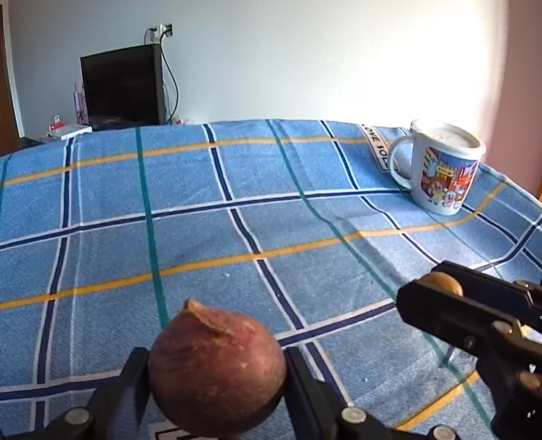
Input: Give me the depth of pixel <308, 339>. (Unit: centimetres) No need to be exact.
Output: Looks like 18cm.
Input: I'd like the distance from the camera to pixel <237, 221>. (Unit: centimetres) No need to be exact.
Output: Pixel <237, 221> sits about 28cm away.
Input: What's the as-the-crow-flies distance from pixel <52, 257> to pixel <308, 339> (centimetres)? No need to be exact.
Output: Looks like 21cm.
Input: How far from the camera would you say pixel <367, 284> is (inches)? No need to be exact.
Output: 9in.
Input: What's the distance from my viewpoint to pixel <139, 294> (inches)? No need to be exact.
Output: Close to 8in.
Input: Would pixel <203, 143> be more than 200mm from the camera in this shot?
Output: Yes.
